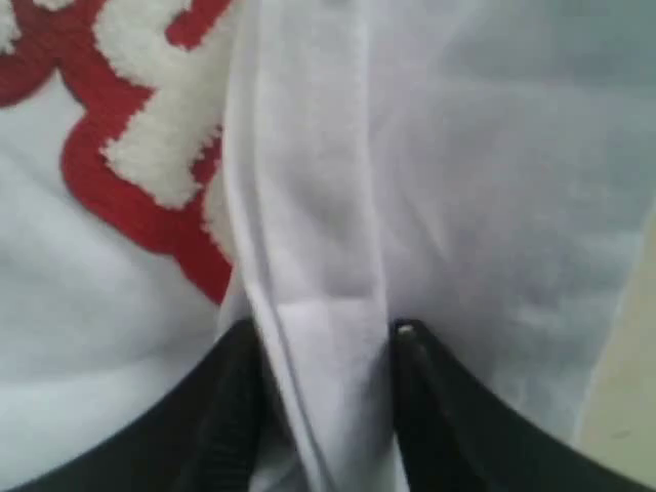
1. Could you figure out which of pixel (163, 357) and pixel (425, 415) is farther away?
I'd go with pixel (163, 357).
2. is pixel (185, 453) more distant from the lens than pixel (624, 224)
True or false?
False
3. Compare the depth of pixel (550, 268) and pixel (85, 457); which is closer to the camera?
Pixel (85, 457) is in front.
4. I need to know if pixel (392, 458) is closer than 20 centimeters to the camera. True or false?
True
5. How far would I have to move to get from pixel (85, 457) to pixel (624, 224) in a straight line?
Just about 13 centimeters.
